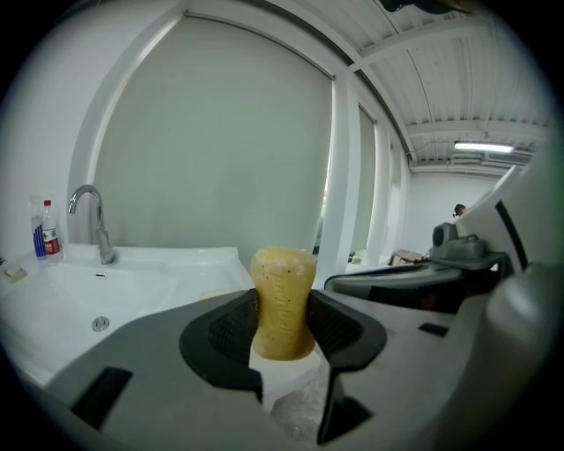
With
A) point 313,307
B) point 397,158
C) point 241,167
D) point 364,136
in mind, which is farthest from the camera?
point 397,158

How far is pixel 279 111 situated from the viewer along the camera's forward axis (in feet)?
2.520

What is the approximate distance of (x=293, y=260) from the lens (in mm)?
90

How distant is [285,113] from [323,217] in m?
0.899

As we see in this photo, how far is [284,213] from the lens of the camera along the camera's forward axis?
0.948 metres

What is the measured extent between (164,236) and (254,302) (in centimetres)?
72.1

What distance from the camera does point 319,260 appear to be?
1.187 m

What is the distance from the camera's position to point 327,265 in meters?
1.117

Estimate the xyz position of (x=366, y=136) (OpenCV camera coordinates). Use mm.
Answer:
(1168, -1224, 1460)

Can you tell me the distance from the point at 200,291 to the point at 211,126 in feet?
2.549

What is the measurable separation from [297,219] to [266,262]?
0.950 m

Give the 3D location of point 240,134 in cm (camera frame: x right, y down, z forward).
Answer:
(-24.2, -53.0, 66.8)

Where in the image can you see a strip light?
(484, 147)

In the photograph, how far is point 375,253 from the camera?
1657 mm

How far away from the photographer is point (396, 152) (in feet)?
6.668

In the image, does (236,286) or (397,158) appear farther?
(397,158)

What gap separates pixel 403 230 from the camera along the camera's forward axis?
8.385 feet

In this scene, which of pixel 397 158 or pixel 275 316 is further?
pixel 397 158
